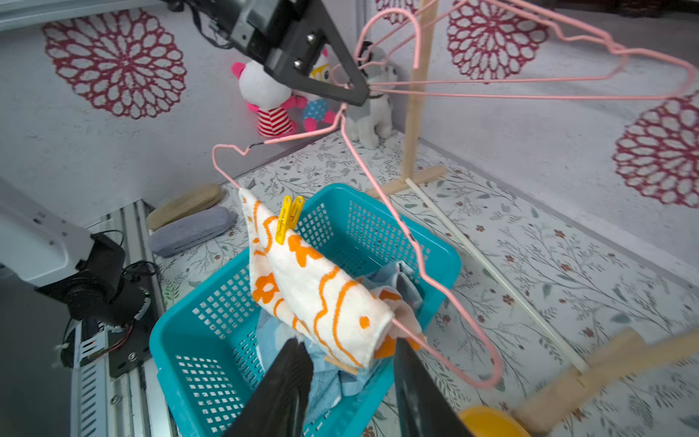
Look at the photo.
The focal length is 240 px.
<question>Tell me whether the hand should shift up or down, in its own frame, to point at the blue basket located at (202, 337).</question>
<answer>down</answer>
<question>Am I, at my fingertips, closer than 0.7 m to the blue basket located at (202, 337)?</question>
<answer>yes</answer>
